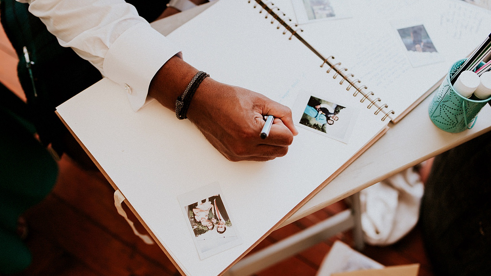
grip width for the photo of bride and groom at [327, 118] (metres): 0.045
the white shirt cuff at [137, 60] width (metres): 0.071
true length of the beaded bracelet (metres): 0.068
